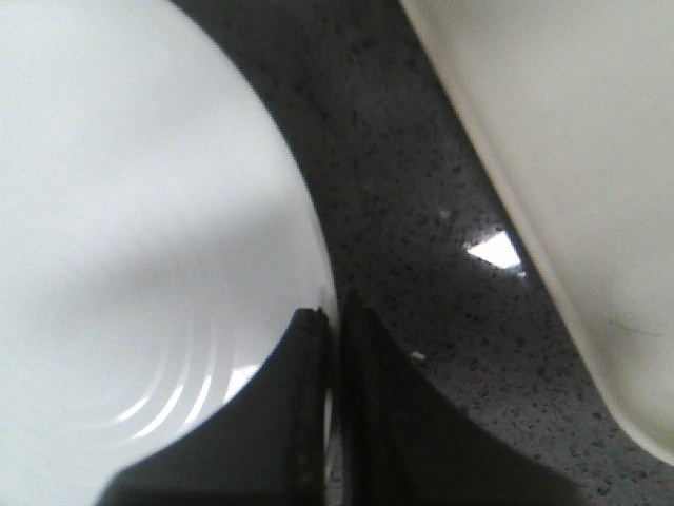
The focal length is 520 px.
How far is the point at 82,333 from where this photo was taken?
160 mm

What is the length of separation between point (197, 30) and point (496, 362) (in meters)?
0.122

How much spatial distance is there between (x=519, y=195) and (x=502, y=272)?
0.079 ft

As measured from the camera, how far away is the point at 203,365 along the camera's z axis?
0.157 metres

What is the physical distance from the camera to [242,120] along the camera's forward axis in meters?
0.142

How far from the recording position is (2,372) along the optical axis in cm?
16.4

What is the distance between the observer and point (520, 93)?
0.427 ft

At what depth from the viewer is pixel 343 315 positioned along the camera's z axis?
0.385 feet

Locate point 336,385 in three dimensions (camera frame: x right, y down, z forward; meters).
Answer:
(0.000, 0.034, 0.112)

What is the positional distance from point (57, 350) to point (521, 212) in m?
0.143

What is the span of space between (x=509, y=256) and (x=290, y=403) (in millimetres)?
84

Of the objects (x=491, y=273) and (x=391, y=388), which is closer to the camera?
(x=391, y=388)

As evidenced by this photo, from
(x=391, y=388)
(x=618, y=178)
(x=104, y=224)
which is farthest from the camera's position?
(x=104, y=224)

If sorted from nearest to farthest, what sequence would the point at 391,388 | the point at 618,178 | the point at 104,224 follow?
the point at 391,388, the point at 618,178, the point at 104,224

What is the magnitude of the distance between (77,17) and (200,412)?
116mm

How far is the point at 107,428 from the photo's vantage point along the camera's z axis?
0.163 metres

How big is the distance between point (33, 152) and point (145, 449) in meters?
0.096

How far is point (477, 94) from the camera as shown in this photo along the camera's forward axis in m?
0.126

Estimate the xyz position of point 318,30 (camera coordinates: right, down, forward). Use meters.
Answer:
(-0.005, -0.053, 0.137)

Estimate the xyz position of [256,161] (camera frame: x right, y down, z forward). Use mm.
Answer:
(-23, -19, 144)

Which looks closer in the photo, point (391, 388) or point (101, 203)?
point (391, 388)

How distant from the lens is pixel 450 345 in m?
0.145

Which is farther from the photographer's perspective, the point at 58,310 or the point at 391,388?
the point at 58,310
